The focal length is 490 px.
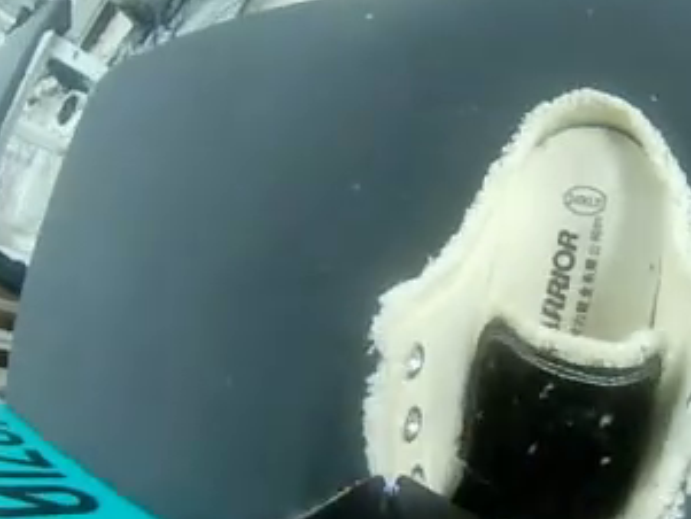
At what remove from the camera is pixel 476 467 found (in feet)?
0.42

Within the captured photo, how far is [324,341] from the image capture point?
0.24m

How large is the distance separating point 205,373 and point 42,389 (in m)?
0.23

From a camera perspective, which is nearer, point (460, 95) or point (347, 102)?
point (460, 95)

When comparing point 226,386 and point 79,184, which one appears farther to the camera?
point 79,184

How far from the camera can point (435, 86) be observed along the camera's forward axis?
0.26m

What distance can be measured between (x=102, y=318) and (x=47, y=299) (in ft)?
0.39

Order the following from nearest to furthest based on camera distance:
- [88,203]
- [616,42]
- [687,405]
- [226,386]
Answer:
[687,405], [616,42], [226,386], [88,203]

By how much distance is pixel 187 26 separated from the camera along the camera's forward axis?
5.645 feet

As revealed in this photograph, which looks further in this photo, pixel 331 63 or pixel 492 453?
pixel 331 63

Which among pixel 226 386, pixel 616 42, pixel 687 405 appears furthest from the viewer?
pixel 226 386

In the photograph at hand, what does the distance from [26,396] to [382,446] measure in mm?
432

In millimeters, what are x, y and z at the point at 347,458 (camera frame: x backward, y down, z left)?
(-219, 95, 0)

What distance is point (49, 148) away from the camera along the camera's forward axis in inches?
88.15

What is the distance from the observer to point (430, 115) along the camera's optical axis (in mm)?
253

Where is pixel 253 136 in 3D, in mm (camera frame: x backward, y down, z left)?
(-317, -83, 62)

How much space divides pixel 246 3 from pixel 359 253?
172.8 centimetres

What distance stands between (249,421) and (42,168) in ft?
8.93

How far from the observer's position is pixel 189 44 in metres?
0.41

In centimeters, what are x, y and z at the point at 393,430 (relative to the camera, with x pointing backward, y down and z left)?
(-12.4, 4.6, -1.3)

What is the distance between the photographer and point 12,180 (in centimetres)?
238.0

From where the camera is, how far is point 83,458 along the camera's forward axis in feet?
1.06

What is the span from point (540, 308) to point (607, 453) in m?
0.06
